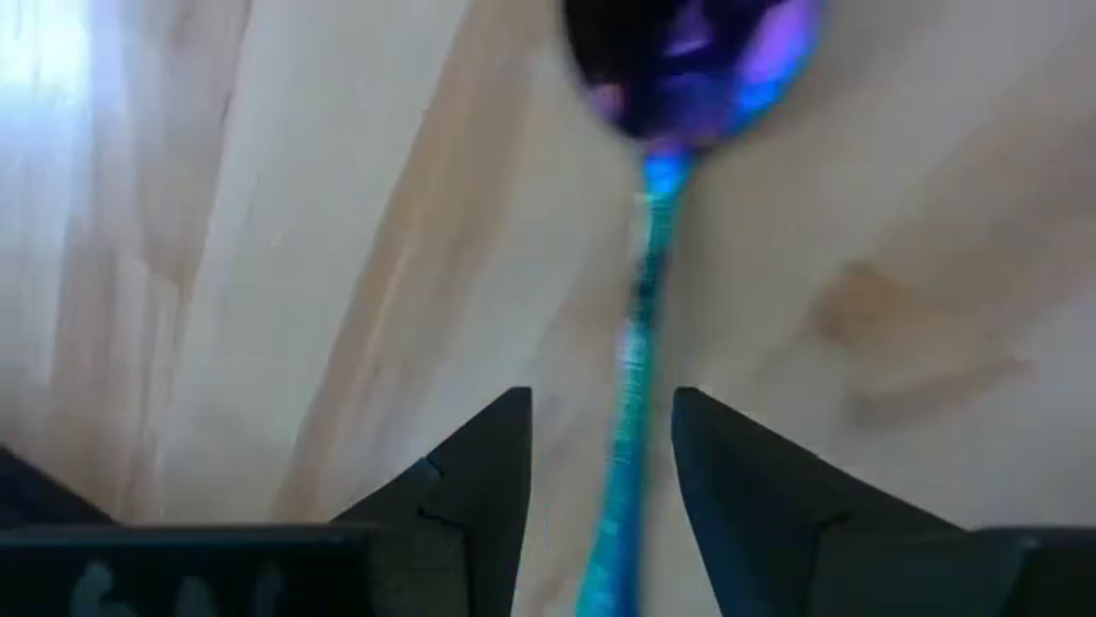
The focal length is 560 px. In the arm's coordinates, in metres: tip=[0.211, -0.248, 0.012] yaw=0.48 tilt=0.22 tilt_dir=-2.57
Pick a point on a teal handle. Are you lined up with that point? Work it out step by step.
Teal handle: at (644, 305)
Where the gripper would land: (618, 357)
Offset right in the image: about 0.007 m
Offset up in the image: about 0.015 m
Image right, in the arm's axes = (cos(yaw), sin(yaw)) = (cos(0.48), sin(0.48)) = (0.887, 0.462)
Image up, in the arm's axes = (-sin(yaw), cos(yaw)) = (-0.462, 0.887)
Move = offset right * image right + offset up * image up = 0.007 * (0.887, 0.462) + 0.015 * (-0.462, 0.887) = (-0.001, 0.017) m
Goal = tip + move = (0.211, -0.248) + (-0.001, 0.017) = (0.210, -0.231) m
Distance to move = sqrt((-0.001)^2 + 0.017^2) = 0.017 m
Lined up (within 0.02 m)? 0.017 < 0.02, so yes
